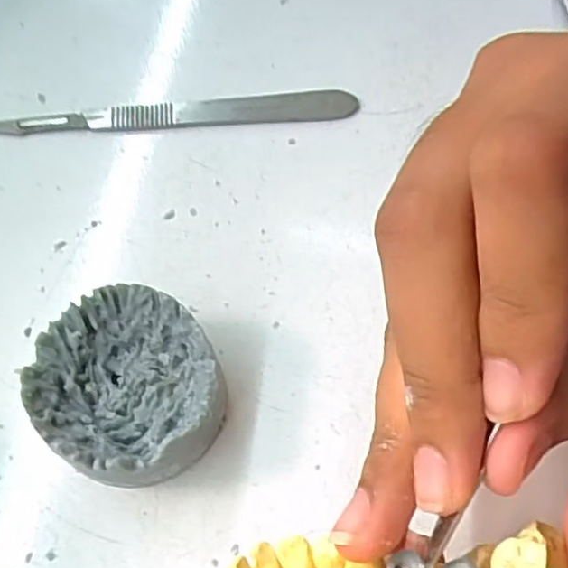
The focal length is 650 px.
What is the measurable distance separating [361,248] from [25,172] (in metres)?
0.122

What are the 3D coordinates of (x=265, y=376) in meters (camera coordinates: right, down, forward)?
(-0.006, 0.029, 0.202)

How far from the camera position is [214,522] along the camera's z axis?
0.183 meters

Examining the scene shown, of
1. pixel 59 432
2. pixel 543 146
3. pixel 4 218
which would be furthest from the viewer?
pixel 4 218

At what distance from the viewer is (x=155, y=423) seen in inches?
7.30

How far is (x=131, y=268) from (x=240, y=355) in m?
0.048

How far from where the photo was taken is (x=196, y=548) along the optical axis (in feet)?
0.588

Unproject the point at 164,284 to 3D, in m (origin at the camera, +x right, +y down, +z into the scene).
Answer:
(-0.039, 0.000, 0.215)

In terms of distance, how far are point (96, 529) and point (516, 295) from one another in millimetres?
137

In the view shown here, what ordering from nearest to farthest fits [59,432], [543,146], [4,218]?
[543,146], [59,432], [4,218]

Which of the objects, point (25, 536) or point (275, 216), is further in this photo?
point (275, 216)

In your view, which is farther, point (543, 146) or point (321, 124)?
point (321, 124)

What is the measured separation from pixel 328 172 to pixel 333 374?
0.076 meters

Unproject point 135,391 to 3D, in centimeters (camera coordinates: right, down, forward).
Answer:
(-4.3, 3.1, 18.9)

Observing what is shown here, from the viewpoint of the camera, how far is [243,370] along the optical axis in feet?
0.666

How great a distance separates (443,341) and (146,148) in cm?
16.4

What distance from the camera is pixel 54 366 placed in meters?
0.182

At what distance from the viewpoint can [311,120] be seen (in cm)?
24.5

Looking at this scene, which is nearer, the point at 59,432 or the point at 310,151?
the point at 59,432

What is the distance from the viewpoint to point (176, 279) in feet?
0.708

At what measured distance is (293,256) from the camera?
22.0 cm

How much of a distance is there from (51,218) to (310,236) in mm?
90

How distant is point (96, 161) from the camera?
0.236 m
